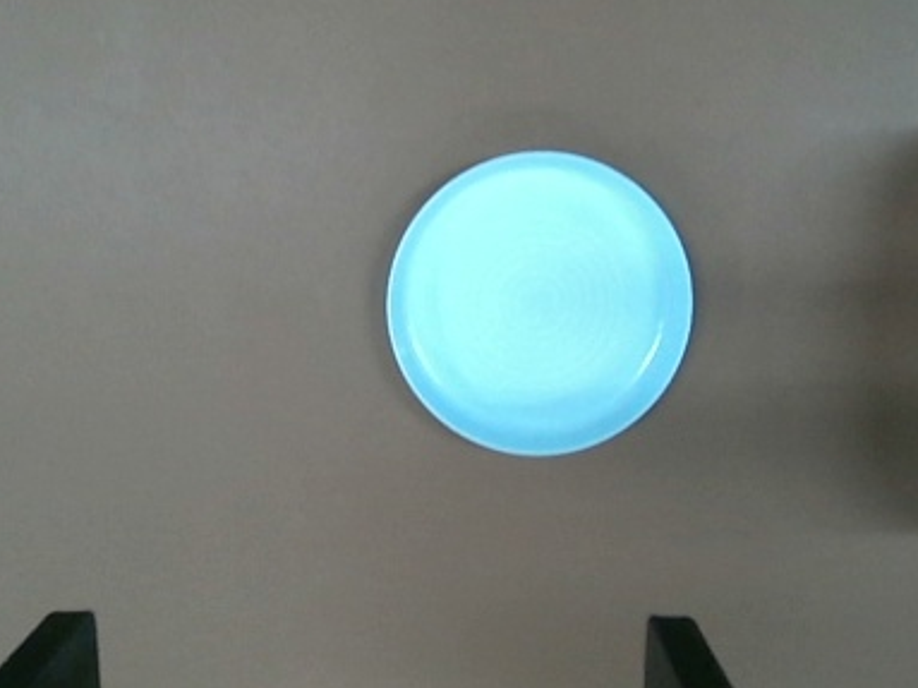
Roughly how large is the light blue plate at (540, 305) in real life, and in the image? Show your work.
Actual size ≈ 18.7 cm
Edges: (387, 304), (693, 304)
Size in the image = 693 - 387 = 306 px
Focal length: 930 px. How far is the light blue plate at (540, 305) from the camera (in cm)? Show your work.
Distance = focal length × actual size / size in the image = 930 × 18.7 / 306 = 56.8 cm
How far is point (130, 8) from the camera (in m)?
0.568
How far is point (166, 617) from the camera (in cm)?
61.3
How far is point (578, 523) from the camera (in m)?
0.600
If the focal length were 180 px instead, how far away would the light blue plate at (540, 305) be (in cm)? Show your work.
Distance = focal length × actual size / size in the image = 180 × 18.7 / 306 = 11.0 cm
